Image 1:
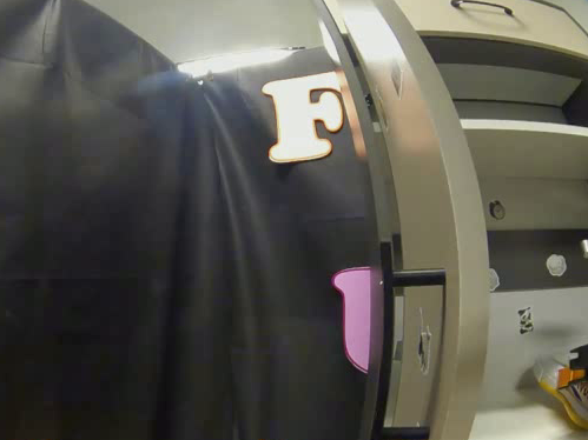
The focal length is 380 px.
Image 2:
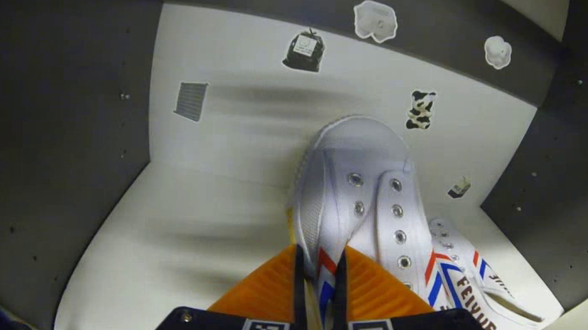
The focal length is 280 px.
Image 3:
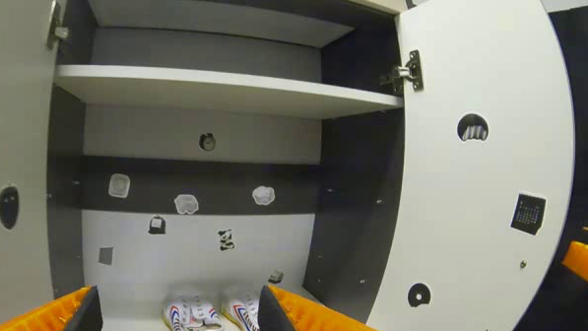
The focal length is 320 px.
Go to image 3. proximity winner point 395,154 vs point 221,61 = point 395,154
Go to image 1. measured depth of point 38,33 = 495 mm
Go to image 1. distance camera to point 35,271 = 448 mm
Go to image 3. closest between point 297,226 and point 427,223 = point 427,223
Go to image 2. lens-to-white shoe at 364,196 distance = 156 mm
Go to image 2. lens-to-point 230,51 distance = 231 mm
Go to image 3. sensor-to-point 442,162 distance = 398 mm
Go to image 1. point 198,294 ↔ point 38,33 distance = 803 mm
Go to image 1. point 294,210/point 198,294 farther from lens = point 294,210
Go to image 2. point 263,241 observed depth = 262 mm
